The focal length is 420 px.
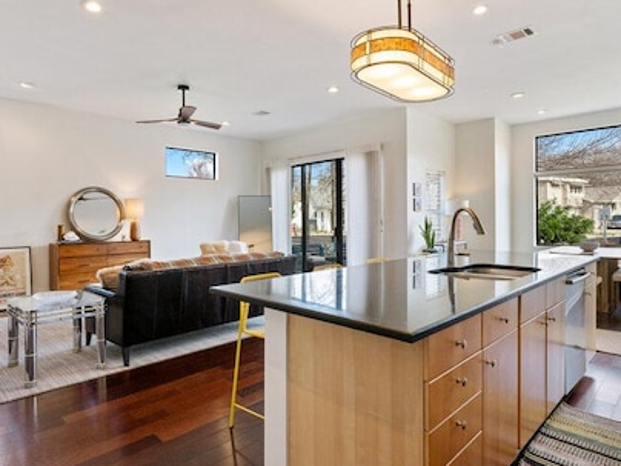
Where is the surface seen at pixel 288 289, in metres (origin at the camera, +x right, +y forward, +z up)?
(-0.11, 1.91, -0.25)

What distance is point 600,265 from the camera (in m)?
5.64

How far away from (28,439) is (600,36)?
17.5 feet

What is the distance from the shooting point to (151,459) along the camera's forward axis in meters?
2.19

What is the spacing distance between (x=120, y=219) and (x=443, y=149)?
5.46 metres

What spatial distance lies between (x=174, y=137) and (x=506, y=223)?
6.01 m

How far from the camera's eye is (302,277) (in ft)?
7.49

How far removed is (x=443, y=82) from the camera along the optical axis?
2.44 m

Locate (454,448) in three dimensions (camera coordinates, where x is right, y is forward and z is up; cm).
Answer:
(51, 158, -76)

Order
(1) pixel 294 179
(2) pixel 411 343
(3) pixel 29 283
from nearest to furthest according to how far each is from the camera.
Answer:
(2) pixel 411 343, (3) pixel 29 283, (1) pixel 294 179

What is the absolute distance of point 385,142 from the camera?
6666mm

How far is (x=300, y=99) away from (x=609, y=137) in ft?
16.4

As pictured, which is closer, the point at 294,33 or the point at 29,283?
the point at 294,33

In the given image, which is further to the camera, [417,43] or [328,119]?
[328,119]

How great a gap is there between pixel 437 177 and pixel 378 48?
5361mm

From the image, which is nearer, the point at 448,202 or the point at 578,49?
the point at 578,49

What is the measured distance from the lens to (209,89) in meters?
5.23

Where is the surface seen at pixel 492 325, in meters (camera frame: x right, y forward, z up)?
(0.75, 1.83, -0.38)

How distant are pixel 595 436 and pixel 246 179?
23.1ft

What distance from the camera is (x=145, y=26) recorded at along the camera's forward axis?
3.42 meters

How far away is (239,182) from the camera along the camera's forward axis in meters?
8.41

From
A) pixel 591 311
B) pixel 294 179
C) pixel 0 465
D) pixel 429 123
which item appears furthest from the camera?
pixel 294 179
